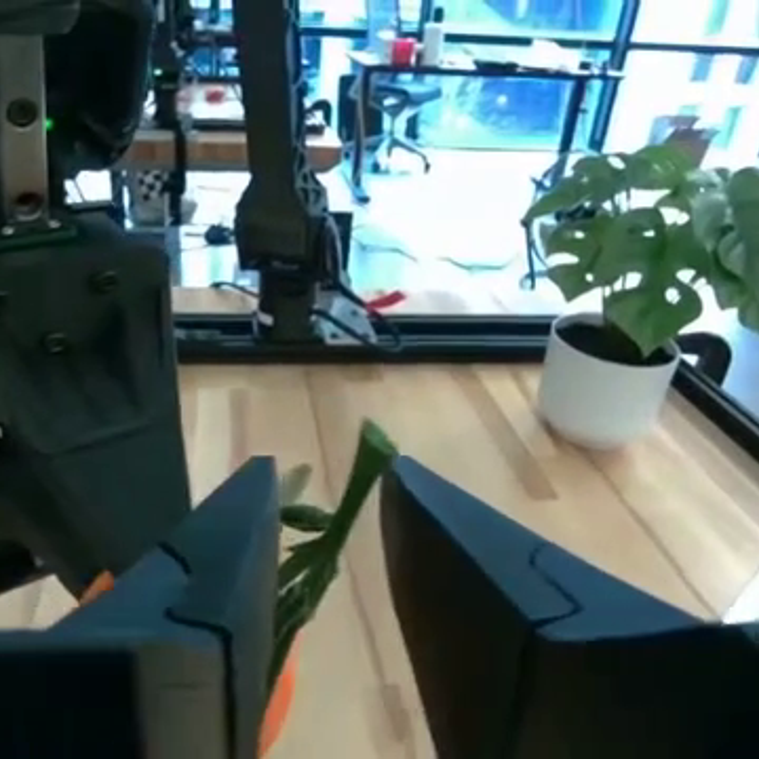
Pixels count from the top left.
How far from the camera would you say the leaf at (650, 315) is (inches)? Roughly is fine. 17
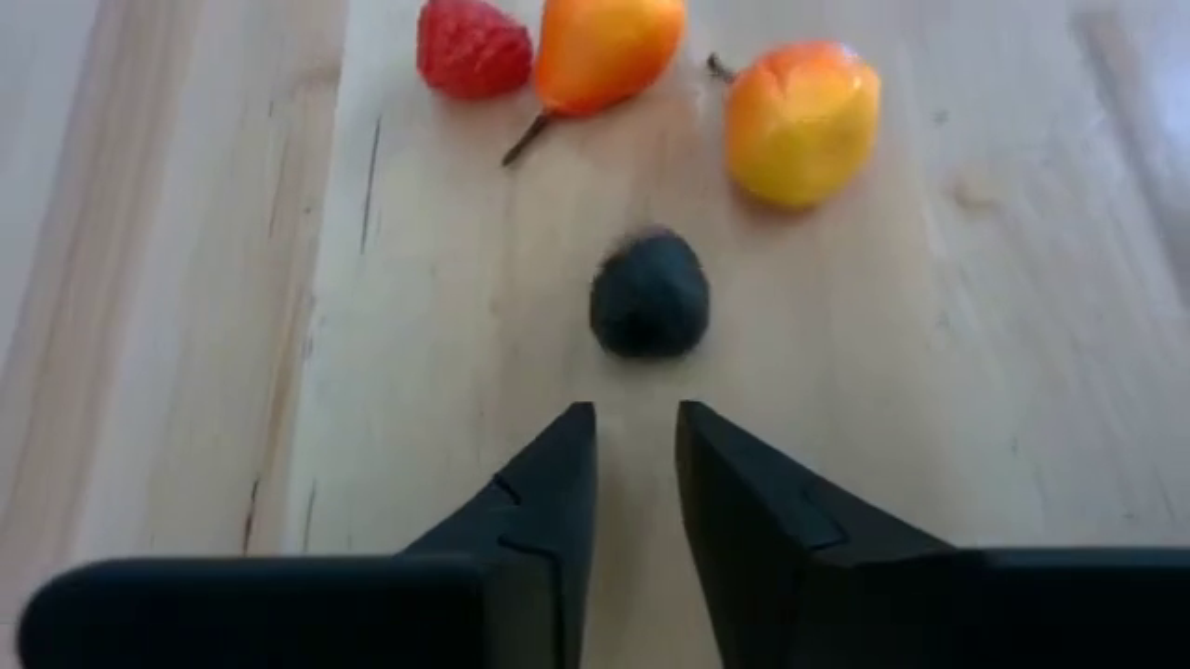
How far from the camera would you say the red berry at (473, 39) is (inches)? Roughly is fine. 5
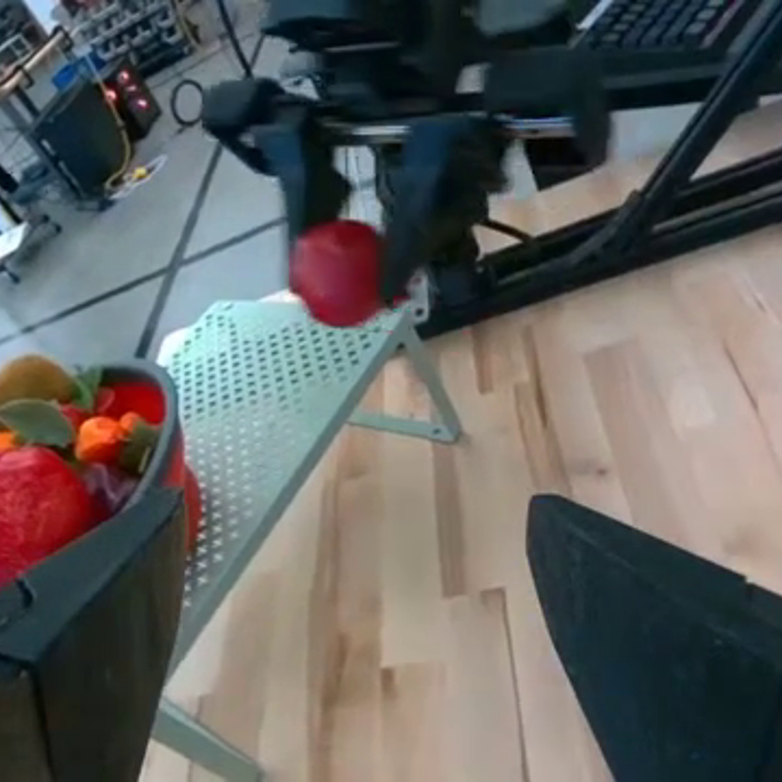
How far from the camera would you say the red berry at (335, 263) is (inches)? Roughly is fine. 12
